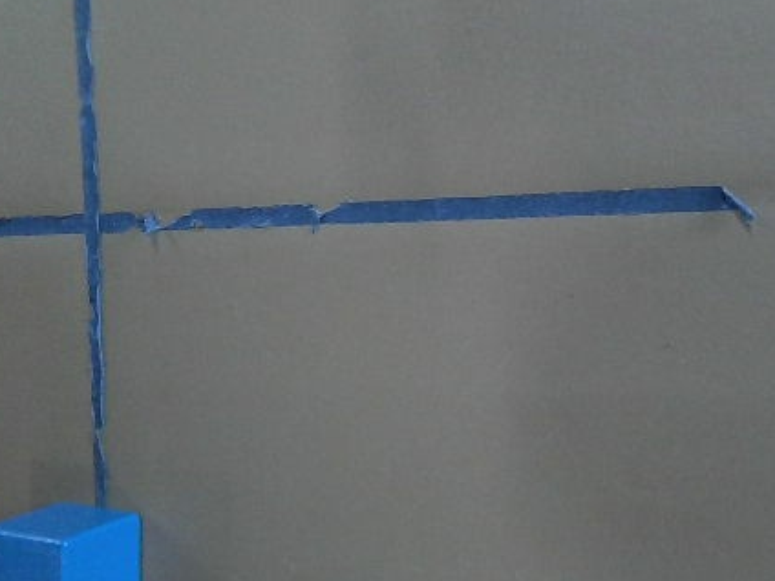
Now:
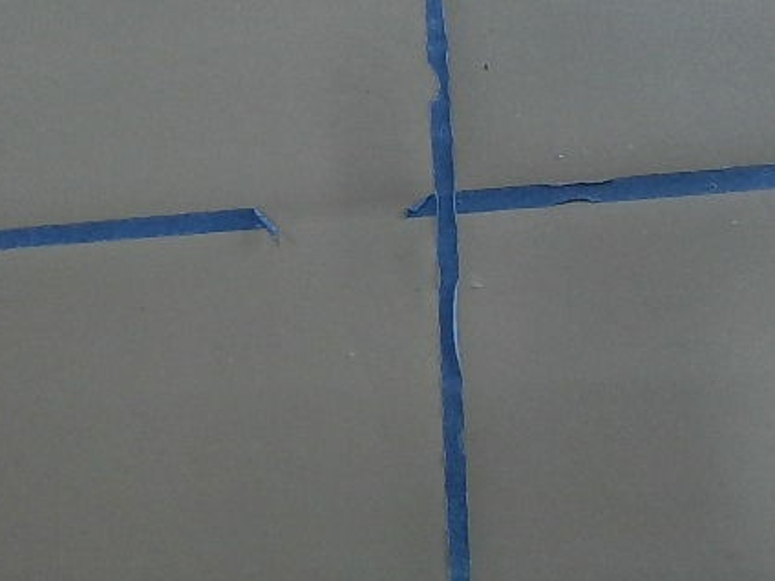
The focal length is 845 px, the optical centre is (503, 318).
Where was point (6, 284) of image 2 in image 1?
[406, 261]
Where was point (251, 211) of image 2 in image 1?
[717, 189]
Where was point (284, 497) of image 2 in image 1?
[742, 521]
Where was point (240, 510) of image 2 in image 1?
[685, 531]
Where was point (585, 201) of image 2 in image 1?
out of view
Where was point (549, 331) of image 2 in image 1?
out of view
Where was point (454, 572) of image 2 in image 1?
out of view
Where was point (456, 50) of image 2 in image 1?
out of view
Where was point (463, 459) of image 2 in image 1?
out of view
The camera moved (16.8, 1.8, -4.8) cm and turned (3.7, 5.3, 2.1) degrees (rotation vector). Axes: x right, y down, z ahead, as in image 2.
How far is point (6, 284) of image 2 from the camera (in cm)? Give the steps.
Same point in image 1: (406, 261)
Lens distortion: small
Corrected for the turn = (406, 261) rotated by (-3.7, -5.3, -2.1) degrees = (325, 320)
Parallax in x = 325 − 6 = 319 px
Pixels from centre = 325 − 503 = -178 px
Depth = (focal length × move right − pixels from centre × move ahead) ÷ parallax = (845 × 16.8 − (-178) × (-4.8)) ÷ 319 = (14196 − 854.4) ÷ 319 = 13341.6 ÷ 319 = 41.8 cm
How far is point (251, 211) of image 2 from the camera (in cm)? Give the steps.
Same point in image 1: (717, 189)
Lens distortion: small
Corrected for the turn = (717, 189) rotated by (-3.7, -5.3, -2.1) degrees = (630, 240)
Parallax in x = 630 − 251 = 379 px
Pixels from centre = 630 − 503 = 127 px
Depth = (focal length × move right − pixels from centre × move ahead) ÷ parallax = (845 × 16.8 − 127 × (-4.8)) ÷ 379 = (14196 − (-609.6)) ÷ 379 = 14805.6 ÷ 379 = 39.1 cm
